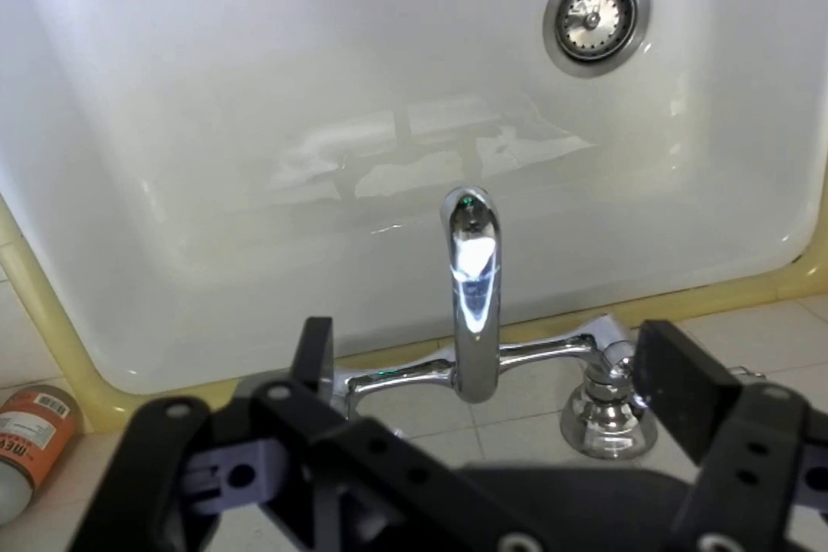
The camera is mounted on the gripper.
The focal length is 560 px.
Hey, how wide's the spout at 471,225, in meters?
Close to 0.027 m.
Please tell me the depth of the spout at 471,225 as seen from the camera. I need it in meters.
0.302 m, roughly.
